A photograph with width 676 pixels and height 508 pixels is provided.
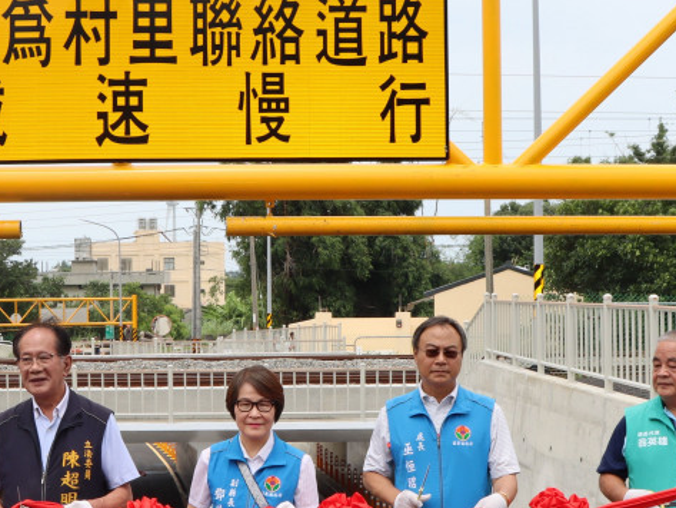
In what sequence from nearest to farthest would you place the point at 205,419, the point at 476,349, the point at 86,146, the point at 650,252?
1. the point at 86,146
2. the point at 476,349
3. the point at 205,419
4. the point at 650,252

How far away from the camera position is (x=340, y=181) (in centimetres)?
582

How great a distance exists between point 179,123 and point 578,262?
175 ft

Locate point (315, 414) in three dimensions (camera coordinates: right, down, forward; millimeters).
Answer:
(-421, 2948, 28364)

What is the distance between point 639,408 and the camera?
6.75 meters

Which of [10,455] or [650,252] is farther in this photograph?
[650,252]

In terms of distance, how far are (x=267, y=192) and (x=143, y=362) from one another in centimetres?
2631

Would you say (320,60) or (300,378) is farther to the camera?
(300,378)

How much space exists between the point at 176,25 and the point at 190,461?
4119 cm

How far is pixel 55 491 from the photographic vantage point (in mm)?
6178

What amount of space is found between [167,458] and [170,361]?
17.3 metres

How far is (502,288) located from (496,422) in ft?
230

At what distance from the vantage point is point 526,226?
9.60 meters

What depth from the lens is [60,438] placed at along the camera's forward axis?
6260mm

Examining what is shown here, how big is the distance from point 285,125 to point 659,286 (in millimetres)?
51403

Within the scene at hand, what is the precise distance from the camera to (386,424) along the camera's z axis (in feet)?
21.4

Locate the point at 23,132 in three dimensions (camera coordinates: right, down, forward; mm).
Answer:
(-1204, -464, 5935)

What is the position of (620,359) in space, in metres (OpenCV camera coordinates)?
(2.80, 1.05, 15.38)

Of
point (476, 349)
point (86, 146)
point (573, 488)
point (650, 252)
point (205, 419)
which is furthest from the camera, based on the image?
point (650, 252)

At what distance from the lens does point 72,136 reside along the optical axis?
5.94 m

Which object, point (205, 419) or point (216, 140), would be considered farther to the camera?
point (205, 419)

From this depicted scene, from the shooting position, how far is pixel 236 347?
50.6 meters

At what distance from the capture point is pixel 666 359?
6514 millimetres
